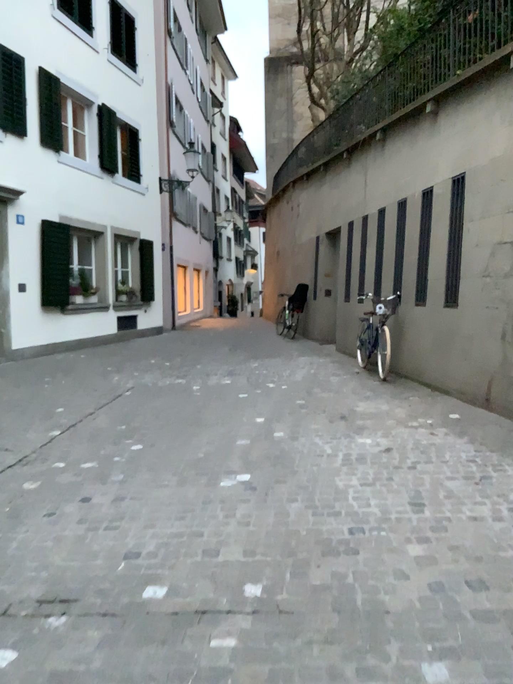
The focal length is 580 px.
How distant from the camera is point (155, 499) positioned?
3684 mm

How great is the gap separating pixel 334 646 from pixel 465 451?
2.70 metres

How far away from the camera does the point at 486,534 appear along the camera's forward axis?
2.99m

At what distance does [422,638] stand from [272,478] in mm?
1952

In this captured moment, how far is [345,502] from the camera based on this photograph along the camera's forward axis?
11.5 ft

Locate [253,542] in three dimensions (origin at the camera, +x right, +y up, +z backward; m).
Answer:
(-0.01, -1.08, -3.00)

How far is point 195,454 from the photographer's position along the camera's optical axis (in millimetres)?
4672

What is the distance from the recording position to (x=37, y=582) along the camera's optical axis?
2.69 meters

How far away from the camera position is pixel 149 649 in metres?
2.12

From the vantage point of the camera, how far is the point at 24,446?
196 inches

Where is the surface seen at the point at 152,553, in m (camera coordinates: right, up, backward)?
(-0.52, -1.11, -2.93)

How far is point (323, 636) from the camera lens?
2.17 m

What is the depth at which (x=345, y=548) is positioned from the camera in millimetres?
2891

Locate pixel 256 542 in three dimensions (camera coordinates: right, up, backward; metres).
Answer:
(0.01, -1.08, -3.00)

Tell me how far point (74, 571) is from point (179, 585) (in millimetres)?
558
